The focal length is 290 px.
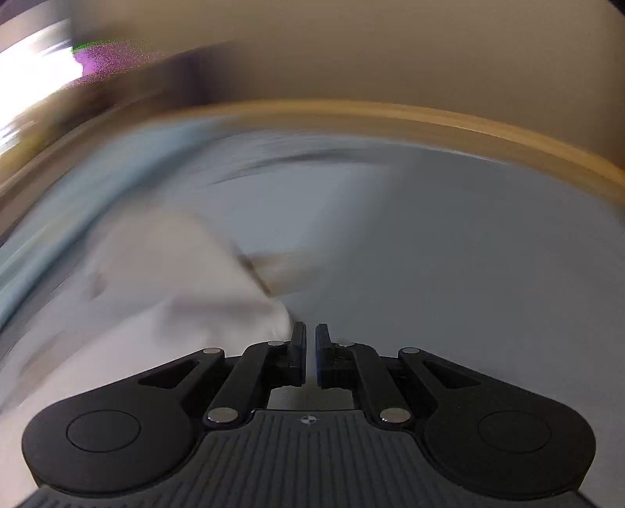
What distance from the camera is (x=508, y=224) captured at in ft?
0.853

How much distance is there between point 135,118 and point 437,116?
1.152m

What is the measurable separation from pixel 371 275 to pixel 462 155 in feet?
0.888

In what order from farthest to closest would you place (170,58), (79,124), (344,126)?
1. (170,58)
2. (79,124)
3. (344,126)

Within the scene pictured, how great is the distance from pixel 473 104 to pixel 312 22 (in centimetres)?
55.2

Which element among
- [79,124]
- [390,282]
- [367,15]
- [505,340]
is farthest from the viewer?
[79,124]

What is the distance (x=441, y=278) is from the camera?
235 mm

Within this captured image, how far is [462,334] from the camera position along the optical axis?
195mm

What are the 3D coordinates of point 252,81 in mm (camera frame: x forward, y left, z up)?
(988, 225, 722)

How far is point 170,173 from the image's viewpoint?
0.539 metres

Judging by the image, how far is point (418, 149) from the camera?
409mm

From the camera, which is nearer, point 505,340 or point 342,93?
point 505,340

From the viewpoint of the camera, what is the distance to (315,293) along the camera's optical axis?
0.256 metres

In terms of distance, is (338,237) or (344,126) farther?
(344,126)

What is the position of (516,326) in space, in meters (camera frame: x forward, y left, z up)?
(0.184, -0.163, -0.049)

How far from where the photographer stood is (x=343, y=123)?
49.1 centimetres

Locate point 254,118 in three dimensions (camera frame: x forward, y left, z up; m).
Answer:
(0.612, 0.126, 0.334)

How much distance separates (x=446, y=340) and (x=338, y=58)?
0.894m

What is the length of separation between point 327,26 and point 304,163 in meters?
0.627

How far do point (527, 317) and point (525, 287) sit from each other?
0.033 meters

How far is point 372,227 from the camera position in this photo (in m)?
0.302

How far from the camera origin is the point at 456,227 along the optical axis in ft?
0.901

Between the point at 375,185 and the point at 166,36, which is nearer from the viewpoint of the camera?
the point at 375,185
